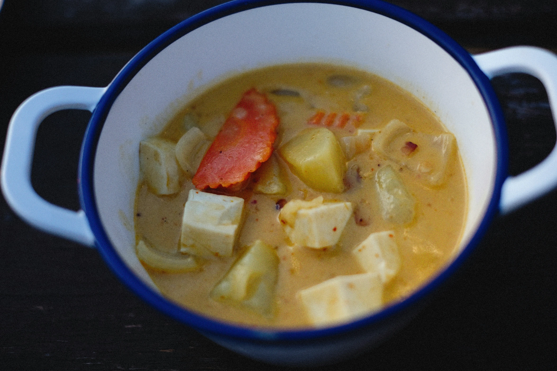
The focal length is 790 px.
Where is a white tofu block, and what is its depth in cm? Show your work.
Position in the image: (342, 298)
Edge pixels: (304, 307), (381, 288)
Span in pixels = √((381 − 304)² + (307 − 288)²) = 79 px
Actual span ≈ 2.6 cm
Distance from the camera = focal length × actual span ÷ span in pixels = 790 × 2.6 ÷ 79 = 26.0 cm
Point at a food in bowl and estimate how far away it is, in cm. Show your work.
Position in the image: (299, 197)
Edge pixels: (136, 219), (464, 177)
Span in pixels = √((464 − 136)² + (219 − 177)²) = 331 px
Actual span ≈ 12.3 cm
Distance from the camera = focal length × actual span ÷ span in pixels = 790 × 12.3 ÷ 331 = 29.4 cm
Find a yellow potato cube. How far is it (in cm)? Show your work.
Position in the image: (251, 279)
Edge pixels: (237, 304), (271, 246)
Span in pixels = √((271 − 237)² + (304 − 246)²) = 67 px
Actual span ≈ 2.3 cm
Distance from the camera = focal length × actual span ÷ span in pixels = 790 × 2.3 ÷ 67 = 27.1 cm
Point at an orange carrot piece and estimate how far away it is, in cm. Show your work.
Position in the image: (239, 143)
Edge pixels: (201, 189), (268, 101)
Span in pixels = √((268 − 201)² + (189 − 101)²) = 111 px
Actual span ≈ 4.3 cm
Distance from the camera = focal length × actual span ÷ span in pixels = 790 × 4.3 ÷ 111 = 30.6 cm
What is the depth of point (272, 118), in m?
0.32
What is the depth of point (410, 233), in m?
0.28
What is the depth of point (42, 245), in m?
0.32
